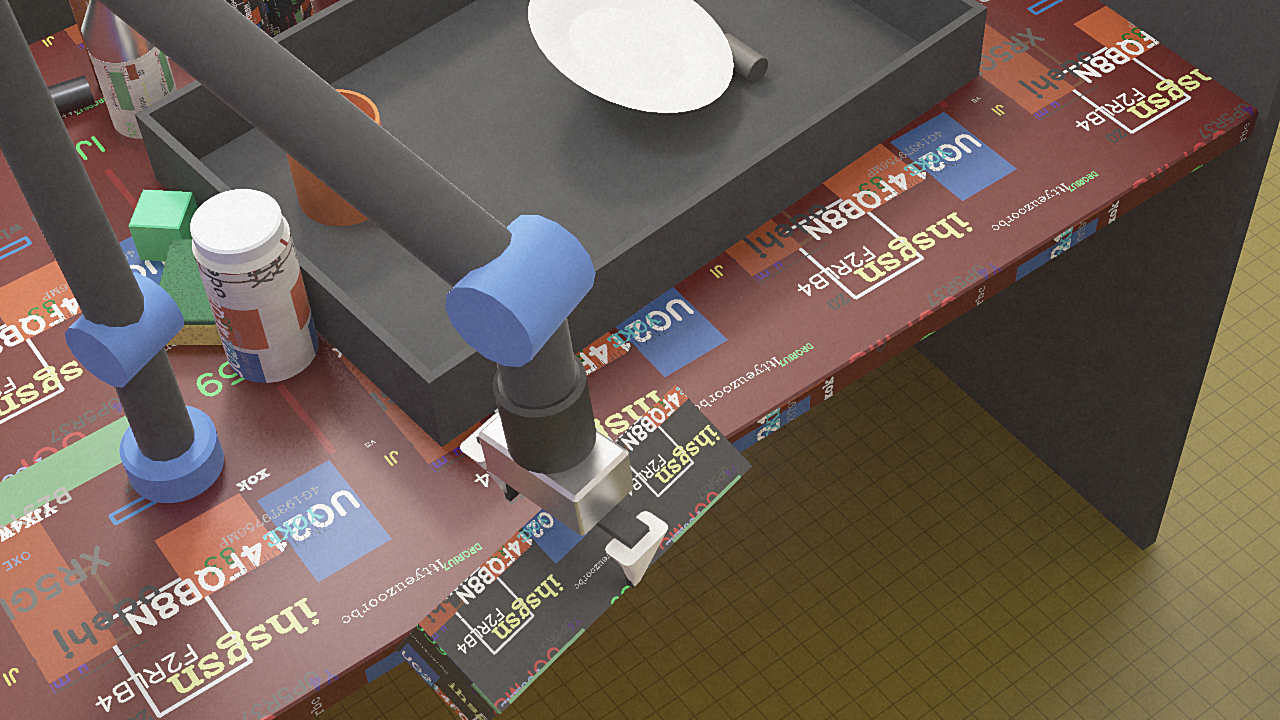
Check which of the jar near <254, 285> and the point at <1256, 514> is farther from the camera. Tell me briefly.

The point at <1256, 514> sits farther back.

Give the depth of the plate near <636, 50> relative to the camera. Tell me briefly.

Close to 1.62 m.

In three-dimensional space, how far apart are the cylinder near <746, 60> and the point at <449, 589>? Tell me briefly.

Around 0.57 m.

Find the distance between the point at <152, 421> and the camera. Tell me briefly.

Around 1.32 m.

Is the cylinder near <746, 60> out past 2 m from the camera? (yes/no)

no

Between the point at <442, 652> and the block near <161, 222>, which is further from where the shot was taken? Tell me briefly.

The block near <161, 222>, it's more distant.

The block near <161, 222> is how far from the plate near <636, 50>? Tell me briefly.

Around 0.43 m.

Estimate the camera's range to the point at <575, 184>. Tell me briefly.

1.57 m, roughly.

